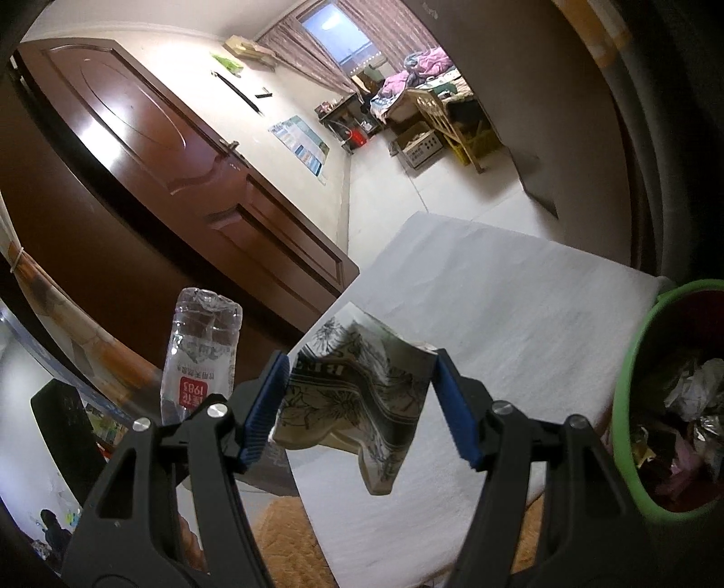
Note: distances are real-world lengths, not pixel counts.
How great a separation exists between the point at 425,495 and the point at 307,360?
0.254 m

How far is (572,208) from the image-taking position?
38.9cm

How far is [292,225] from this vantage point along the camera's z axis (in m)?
1.175

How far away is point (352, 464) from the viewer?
32.2 cm

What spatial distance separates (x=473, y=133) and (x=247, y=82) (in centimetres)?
219.7

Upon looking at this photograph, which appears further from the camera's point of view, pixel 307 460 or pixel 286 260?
pixel 286 260

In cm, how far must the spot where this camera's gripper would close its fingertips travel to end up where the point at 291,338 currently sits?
67.0

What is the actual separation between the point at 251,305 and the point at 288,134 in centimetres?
200.6

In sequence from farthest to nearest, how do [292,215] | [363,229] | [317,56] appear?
[317,56] → [363,229] → [292,215]

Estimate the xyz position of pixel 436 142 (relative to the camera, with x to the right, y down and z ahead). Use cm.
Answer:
(56.6, -102.9, 176.3)

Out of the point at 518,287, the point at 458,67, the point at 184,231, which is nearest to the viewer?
the point at 518,287

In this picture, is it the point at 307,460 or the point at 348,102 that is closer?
the point at 307,460

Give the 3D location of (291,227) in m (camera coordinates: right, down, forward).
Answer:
(-0.290, -0.249, 1.160)

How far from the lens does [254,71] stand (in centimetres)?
239.0

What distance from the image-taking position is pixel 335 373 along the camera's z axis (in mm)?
108

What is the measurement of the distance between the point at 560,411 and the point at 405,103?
83.85 inches

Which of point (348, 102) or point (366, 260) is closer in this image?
point (366, 260)

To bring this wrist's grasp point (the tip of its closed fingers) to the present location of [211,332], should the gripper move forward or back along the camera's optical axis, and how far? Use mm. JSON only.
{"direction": "forward", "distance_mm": 53}

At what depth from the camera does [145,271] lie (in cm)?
48.0

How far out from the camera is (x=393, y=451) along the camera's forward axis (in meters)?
0.095

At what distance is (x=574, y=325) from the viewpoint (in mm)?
239

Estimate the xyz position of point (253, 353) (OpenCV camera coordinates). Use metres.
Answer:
(-0.260, 0.168, 0.638)

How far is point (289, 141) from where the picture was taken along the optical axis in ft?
6.739

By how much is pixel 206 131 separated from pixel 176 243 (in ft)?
2.434

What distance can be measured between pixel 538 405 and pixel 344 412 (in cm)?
23.2

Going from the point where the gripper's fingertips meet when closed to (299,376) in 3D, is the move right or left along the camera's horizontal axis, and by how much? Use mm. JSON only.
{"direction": "left", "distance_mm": 25}

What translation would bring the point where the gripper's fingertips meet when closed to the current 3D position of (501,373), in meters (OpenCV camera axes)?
(0.161, 0.064, 0.146)
